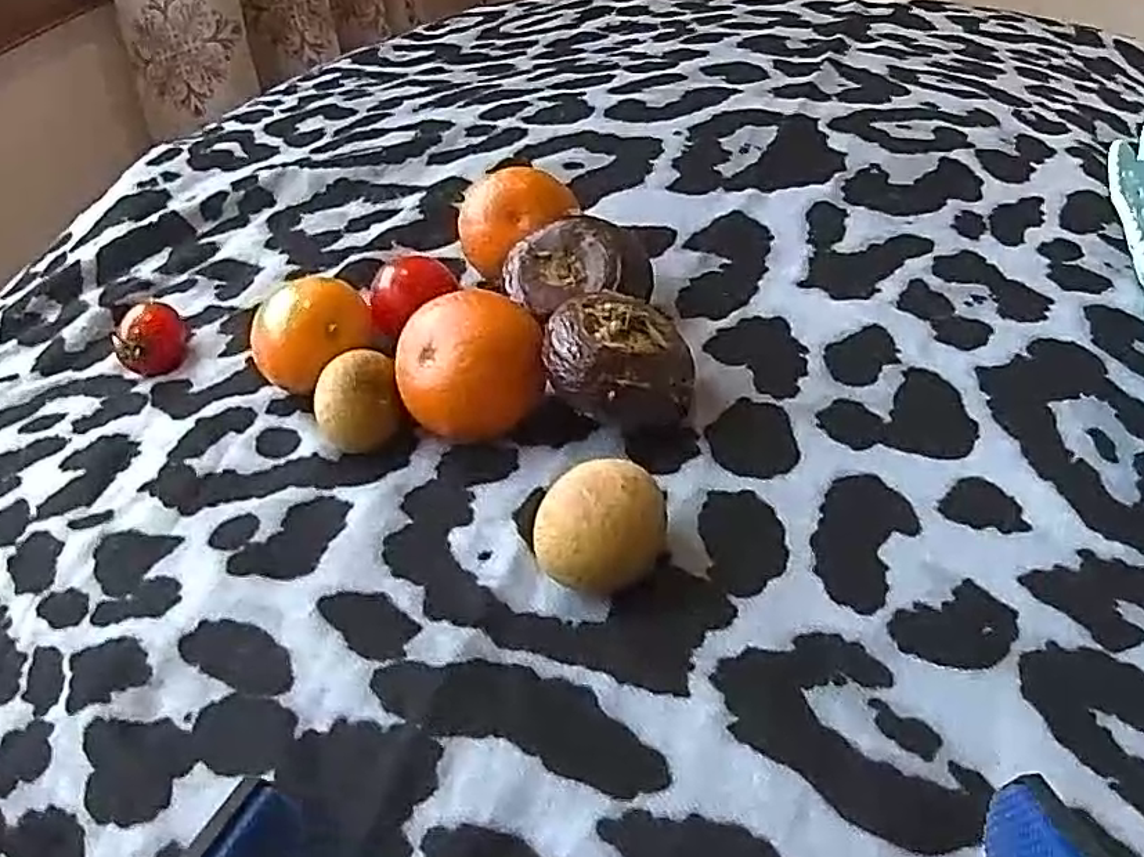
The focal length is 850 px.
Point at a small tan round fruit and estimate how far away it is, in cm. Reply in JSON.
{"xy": [601, 524], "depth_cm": 16.9}
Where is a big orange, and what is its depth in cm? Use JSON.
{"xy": [471, 350], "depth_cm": 19.9}
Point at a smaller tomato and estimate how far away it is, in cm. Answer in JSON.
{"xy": [408, 281], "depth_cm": 23.8}
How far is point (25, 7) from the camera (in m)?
0.540
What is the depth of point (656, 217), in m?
0.285
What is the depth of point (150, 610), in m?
0.187
